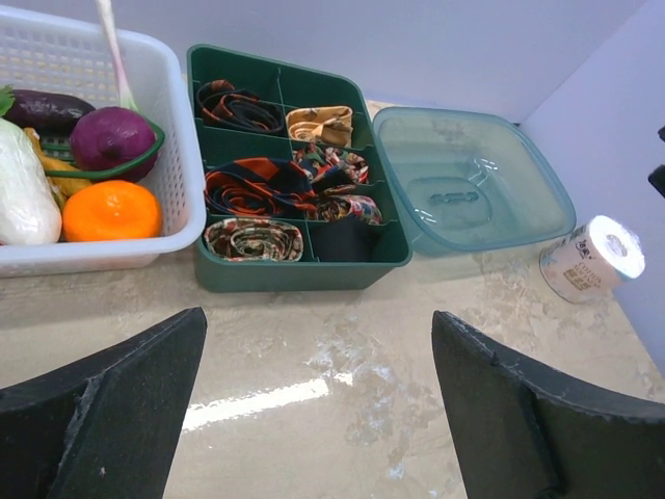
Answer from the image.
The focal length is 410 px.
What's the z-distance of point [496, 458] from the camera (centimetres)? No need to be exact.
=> 9 centimetres
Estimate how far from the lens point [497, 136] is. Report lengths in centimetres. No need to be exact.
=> 74 centimetres
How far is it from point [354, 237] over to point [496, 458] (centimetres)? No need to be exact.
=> 37 centimetres
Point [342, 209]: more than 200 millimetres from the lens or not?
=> Yes
